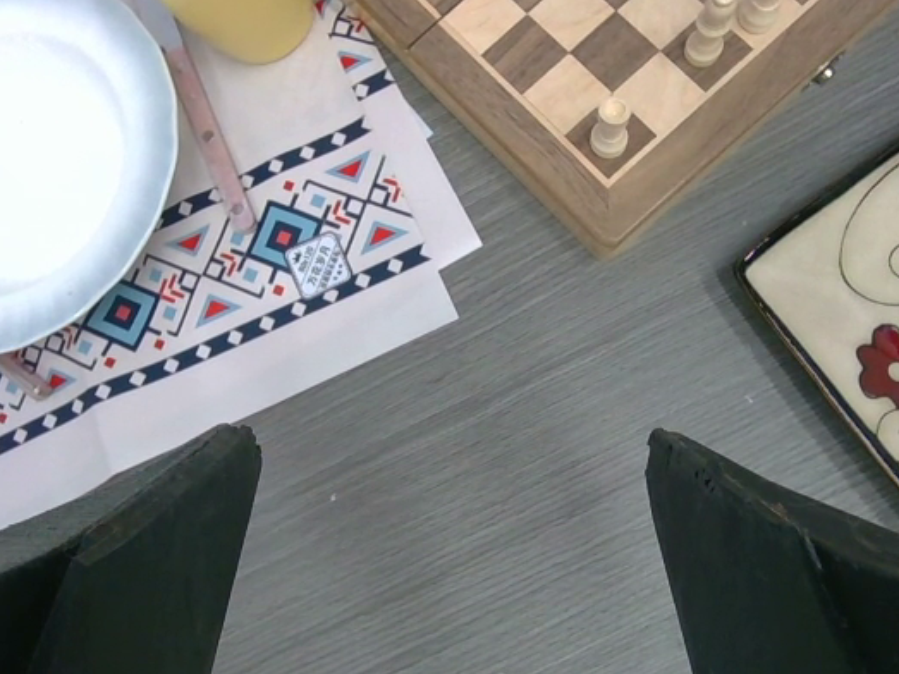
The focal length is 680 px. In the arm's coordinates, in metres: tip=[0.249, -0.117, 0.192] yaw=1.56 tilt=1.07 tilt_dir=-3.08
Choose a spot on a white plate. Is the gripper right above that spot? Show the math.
White plate: at (45, 104)
Spot straight below the gripper: (505, 468)
Error right in the picture ≈ -0.248 m
Error up in the picture ≈ 0.198 m
Picture right, in the arm's axes = (cos(yaw), sin(yaw)) = (cos(1.56), sin(1.56)) = (0.011, 1.000)
Picture up, in the arm's axes = (-sin(yaw), cos(yaw)) = (-1.000, 0.011)
Move = error right × picture right + error up × picture up = -0.248 × (0.011, 1.000) + 0.198 × (-1.000, 0.011) = (-0.201, -0.246) m
Target = tip + move = (0.249, -0.117) + (-0.201, -0.246) = (0.048, -0.363) m
Length of the move = √((-0.201)² + (-0.246)²) = 0.318 m
Lined up (within 0.02 m)? 0.318 ≥ 0.02, so no
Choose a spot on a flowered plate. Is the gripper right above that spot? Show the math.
Flowered plate: at (886, 287)
Spot straight below the gripper: (505, 468)
Error right in the picture ≈ 0.173 m
Error up in the picture ≈ 0.078 m
Picture right, in the arm's axes = (cos(yaw), sin(yaw)) = (cos(1.56), sin(1.56)) = (0.011, 1.000)
Picture up, in the arm's axes = (-sin(yaw), cos(yaw)) = (-1.000, 0.011)
Move = error right × picture right + error up × picture up = 0.173 × (0.011, 1.000) + 0.078 × (-1.000, 0.011) = (-0.076, 0.174) m
Target = tip + move = (0.249, -0.117) + (-0.076, 0.174) = (0.173, 0.057) m
Length of the move = √((-0.076)² + 0.174²) = 0.190 m
Lined up (within 0.02 m)? 0.190 ≥ 0.02, so no
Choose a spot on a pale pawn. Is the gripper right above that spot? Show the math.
Pale pawn: at (717, 14)
Spot straight below the gripper: (505, 468)
Error right in the picture ≈ 0.096 m
Error up in the picture ≈ 0.185 m
Picture right, in the arm's axes = (cos(yaw), sin(yaw)) = (cos(1.56), sin(1.56)) = (0.011, 1.000)
Picture up, in the arm's axes = (-sin(yaw), cos(yaw)) = (-1.000, 0.011)
Move = error right × picture right + error up × picture up = 0.096 × (0.011, 1.000) + 0.185 × (-1.000, 0.011) = (-0.184, 0.098) m
Target = tip + move = (0.249, -0.117) + (-0.184, 0.098) = (0.065, -0.019) m
Length of the move = √((-0.184)² + 0.098²) = 0.208 m
Lined up (within 0.02 m)? 0.208 ≥ 0.02, so no
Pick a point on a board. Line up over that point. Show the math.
Board: at (523, 35)
Spot straight below the gripper: (505, 468)
Error right in the picture ≈ 0.014 m
Error up in the picture ≈ 0.206 m
Picture right, in the arm's axes = (cos(yaw), sin(yaw)) = (cos(1.56), sin(1.56)) = (0.011, 1.000)
Picture up, in the arm's axes = (-sin(yaw), cos(yaw)) = (-1.000, 0.011)
Move = error right × picture right + error up × picture up = 0.014 × (0.011, 1.000) + 0.206 × (-1.000, 0.011) = (-0.206, 0.016) m
Target = tip + move = (0.249, -0.117) + (-0.206, 0.016) = (0.043, -0.101) m
Length of the move = √((-0.206)² + 0.016²) = 0.207 m
Lined up before moving (within 0.02 m)? 0.207 ≥ 0.02, so no
